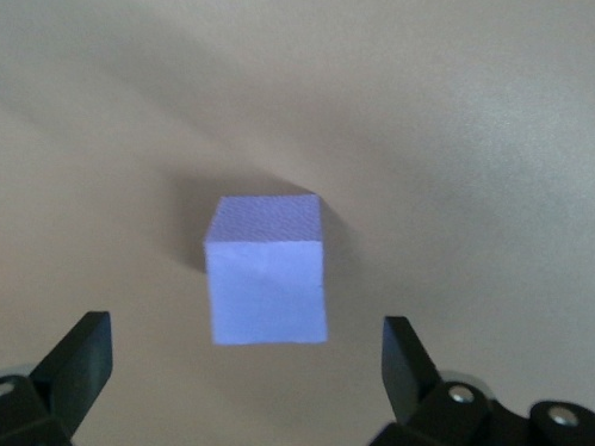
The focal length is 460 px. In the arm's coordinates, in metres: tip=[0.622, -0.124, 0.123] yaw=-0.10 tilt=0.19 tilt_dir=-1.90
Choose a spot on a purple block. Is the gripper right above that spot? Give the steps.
Purple block: at (264, 273)
Spot straight below the gripper: (261, 252)
Offset right in the picture ≈ 0.001 m
Offset up in the picture ≈ -0.012 m
Picture right, in the arm's axes = (cos(yaw), sin(yaw)) = (cos(-0.10), sin(-0.10)) = (0.995, -0.100)
Picture up, in the arm's axes = (-sin(yaw), cos(yaw)) = (0.100, 0.995)
Move = offset right × picture right + offset up × picture up = 0.001 × (0.995, -0.100) + (-0.012) × (0.100, 0.995) = (0.000, -0.012) m
Target = tip + move = (0.622, -0.124) + (0.000, -0.012) = (0.622, -0.136) m
Length of the move = √(0.000² + (-0.012)²) = 0.012 m
Lined up (within 0.02 m)? 0.012 < 0.02, so yes
